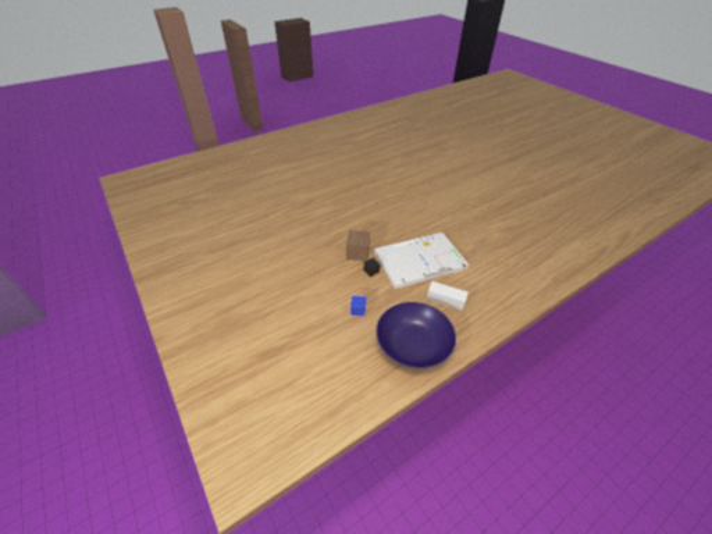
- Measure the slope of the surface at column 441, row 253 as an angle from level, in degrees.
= 0
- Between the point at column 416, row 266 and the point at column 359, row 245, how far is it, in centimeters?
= 14.4
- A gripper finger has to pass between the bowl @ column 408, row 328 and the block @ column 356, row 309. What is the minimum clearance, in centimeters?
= 4.0
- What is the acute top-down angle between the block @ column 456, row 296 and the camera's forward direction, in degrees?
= 67
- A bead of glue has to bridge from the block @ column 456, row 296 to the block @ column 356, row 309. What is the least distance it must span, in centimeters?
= 13.6
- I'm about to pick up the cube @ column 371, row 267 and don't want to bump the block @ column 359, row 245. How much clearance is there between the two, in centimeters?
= 1.8
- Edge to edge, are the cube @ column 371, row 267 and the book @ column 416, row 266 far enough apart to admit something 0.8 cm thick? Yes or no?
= yes
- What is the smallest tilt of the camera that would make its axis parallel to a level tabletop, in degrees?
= 45
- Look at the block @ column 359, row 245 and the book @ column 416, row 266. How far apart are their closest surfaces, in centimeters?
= 1.2
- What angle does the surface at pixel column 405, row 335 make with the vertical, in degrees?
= 89
